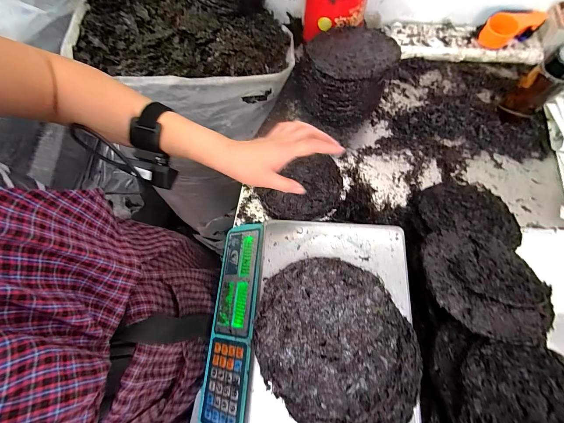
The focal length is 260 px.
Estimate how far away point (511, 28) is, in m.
0.675
